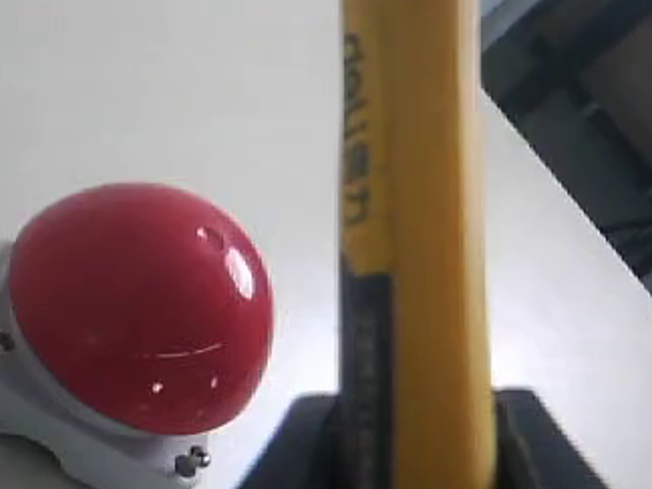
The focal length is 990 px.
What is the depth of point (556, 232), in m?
0.780
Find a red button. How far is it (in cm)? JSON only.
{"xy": [139, 308], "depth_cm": 28.5}
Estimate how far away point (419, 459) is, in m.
0.082
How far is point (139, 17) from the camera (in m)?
0.529
